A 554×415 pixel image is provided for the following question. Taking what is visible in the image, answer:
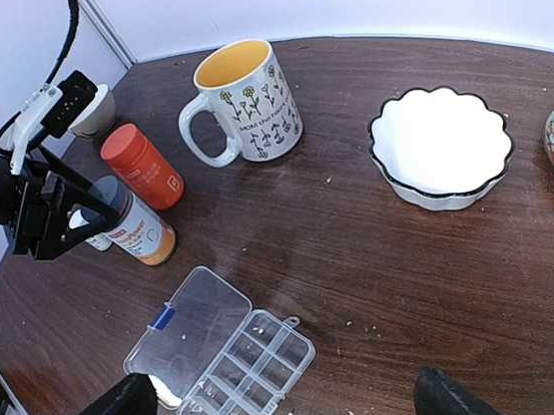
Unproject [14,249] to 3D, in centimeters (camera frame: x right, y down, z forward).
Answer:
(-20.2, 3.1, 20.5)

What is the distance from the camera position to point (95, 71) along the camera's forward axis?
0.712 m

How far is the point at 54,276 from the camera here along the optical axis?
1.398 feet

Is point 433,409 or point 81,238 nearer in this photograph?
point 433,409

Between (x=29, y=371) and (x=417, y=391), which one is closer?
(x=417, y=391)

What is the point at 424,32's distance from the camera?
1.478 feet

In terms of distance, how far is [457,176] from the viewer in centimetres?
29.2

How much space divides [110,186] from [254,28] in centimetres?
44.0

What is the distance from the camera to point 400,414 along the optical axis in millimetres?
212

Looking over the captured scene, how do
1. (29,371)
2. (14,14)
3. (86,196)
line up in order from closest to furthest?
1. (86,196)
2. (29,371)
3. (14,14)

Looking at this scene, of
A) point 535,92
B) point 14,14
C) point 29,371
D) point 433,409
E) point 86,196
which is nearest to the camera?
point 433,409

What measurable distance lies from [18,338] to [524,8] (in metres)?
0.900

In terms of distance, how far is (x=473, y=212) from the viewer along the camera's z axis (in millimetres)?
278

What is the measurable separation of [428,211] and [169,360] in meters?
0.288

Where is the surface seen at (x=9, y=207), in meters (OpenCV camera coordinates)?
(-0.207, -0.001, 0.206)

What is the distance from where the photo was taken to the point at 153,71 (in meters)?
0.668

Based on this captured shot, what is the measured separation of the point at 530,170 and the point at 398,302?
196 millimetres

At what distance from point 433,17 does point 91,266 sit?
24.27 inches

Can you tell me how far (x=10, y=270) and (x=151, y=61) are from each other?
0.544 meters

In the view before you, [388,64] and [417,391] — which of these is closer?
[417,391]

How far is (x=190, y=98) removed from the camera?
53.9 cm

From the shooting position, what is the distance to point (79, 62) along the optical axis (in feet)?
2.185

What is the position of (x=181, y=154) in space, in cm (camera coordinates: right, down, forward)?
(-13.5, -7.6, 46.3)
